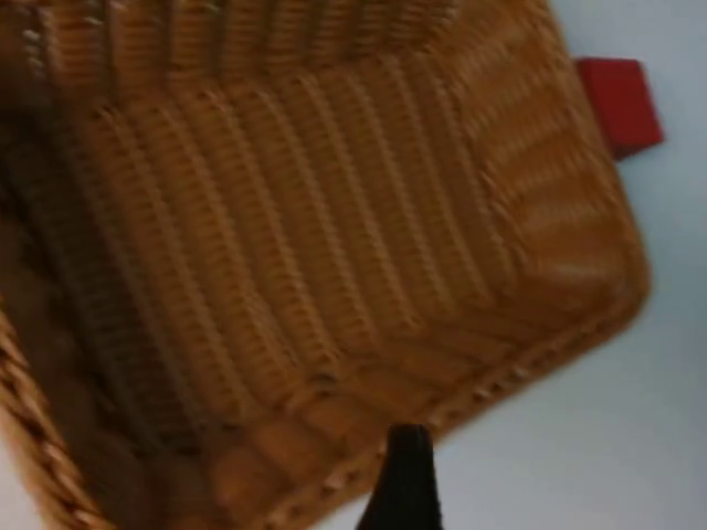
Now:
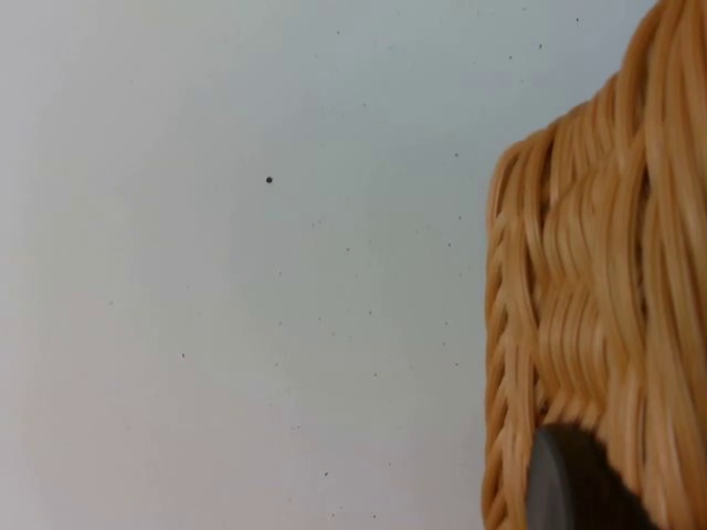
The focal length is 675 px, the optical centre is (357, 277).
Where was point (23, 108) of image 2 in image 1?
out of view
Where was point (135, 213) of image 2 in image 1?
out of view
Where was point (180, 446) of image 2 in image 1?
out of view
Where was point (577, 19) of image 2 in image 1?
out of view
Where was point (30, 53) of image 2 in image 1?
out of view
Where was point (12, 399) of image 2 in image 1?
out of view
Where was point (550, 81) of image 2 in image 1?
out of view
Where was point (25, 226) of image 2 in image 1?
out of view
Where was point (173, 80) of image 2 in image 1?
out of view
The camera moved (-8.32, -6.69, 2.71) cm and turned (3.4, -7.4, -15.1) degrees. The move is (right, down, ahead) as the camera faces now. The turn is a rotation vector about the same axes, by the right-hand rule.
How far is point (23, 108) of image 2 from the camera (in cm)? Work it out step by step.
Same point in image 1: out of view, so can't triangulate
Estimated depth: about 22.5 cm
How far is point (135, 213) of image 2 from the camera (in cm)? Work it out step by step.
Same point in image 1: out of view, so can't triangulate
Estimated depth: about 23.4 cm
